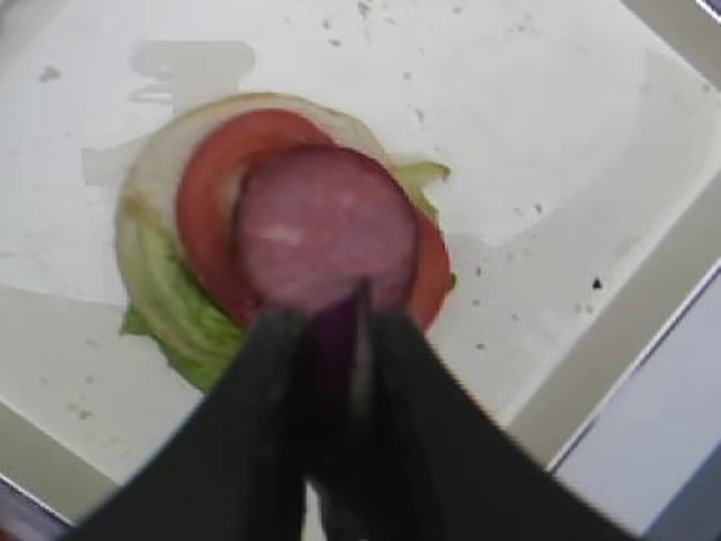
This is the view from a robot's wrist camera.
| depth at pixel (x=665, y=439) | 34.9 centimetres |
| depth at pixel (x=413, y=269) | 27.5 centimetres |
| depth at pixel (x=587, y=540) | 7.0 centimetres |
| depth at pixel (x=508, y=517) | 7.4 centimetres |
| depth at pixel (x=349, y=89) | 30.0 centimetres |
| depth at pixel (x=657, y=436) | 34.8 centimetres |
